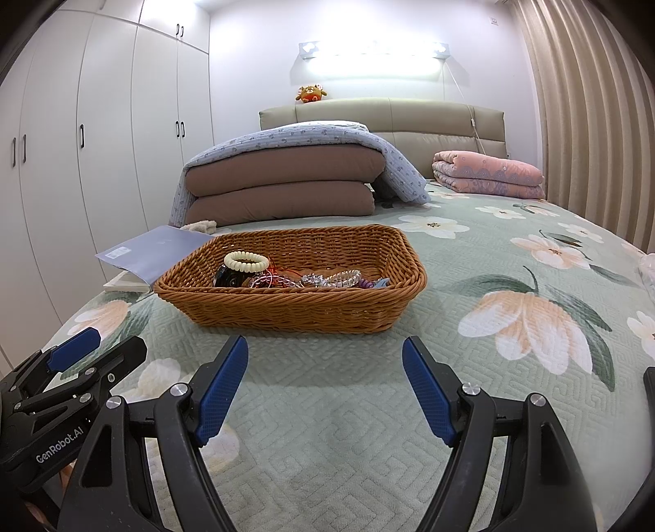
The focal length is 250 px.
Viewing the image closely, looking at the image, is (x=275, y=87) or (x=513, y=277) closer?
(x=513, y=277)

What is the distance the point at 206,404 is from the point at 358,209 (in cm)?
67.8

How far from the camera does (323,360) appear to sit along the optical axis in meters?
0.215

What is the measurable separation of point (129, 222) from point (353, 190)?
1.210 meters

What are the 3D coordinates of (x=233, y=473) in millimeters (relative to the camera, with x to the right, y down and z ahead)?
(-61, 132, 117)

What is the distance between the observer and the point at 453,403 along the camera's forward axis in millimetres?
64

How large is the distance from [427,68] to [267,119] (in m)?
1.332

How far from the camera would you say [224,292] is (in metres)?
0.214

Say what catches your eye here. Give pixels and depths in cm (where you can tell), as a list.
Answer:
- brown wicker basket [286,307]: 21.7 cm
- open book [151,249]: 44.4 cm
- pink folded quilt [486,176]: 102.8 cm
- cream beaded bracelet [245,261]

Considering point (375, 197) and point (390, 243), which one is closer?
point (390, 243)

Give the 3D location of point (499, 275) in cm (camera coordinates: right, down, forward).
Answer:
(26.0, 0.4, 31.3)

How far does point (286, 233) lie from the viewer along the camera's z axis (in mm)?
367

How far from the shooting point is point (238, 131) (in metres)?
1.775

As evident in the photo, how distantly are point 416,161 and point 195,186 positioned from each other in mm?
1425

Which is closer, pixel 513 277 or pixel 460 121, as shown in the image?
pixel 513 277

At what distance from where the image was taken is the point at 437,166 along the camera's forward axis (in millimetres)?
1350

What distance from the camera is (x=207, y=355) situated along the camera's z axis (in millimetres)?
225

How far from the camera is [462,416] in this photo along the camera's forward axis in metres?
0.062
